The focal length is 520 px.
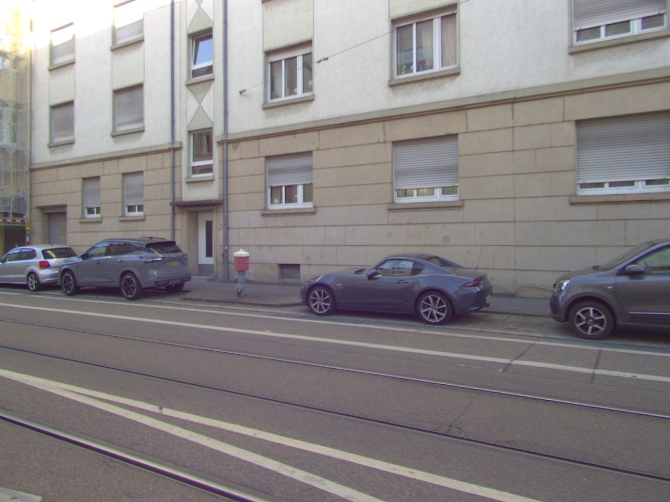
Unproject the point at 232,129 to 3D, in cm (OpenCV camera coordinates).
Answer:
(-333, -383, 1630)

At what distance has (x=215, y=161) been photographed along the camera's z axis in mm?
19634

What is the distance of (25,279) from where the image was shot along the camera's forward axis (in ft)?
50.8

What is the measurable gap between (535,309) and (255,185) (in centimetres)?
857

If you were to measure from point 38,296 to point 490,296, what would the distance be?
12.9m

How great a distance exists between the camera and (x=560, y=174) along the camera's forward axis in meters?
12.2

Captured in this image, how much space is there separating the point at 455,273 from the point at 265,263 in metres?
7.38

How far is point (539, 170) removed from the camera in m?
12.4

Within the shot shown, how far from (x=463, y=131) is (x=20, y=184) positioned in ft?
63.6

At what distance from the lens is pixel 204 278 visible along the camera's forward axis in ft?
57.5

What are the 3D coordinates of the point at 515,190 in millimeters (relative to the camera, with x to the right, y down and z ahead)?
(4136, -1372, 12598)

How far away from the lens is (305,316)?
11.0m

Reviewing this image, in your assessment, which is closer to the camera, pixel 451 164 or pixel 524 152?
pixel 524 152

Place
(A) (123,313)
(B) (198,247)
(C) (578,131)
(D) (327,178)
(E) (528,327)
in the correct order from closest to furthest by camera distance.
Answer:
(E) (528,327), (A) (123,313), (C) (578,131), (D) (327,178), (B) (198,247)

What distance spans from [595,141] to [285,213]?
7945mm

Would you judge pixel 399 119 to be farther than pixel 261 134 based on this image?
No

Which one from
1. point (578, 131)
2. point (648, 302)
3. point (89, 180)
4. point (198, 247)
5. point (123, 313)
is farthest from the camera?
point (89, 180)

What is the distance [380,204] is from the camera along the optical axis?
1408cm

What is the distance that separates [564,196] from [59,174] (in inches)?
735

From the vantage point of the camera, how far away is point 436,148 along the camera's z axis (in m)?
13.6

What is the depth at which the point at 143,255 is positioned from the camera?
517 inches

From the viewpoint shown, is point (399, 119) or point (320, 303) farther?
point (399, 119)

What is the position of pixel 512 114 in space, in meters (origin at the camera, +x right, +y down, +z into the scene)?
(4.08, -3.12, 12.60)
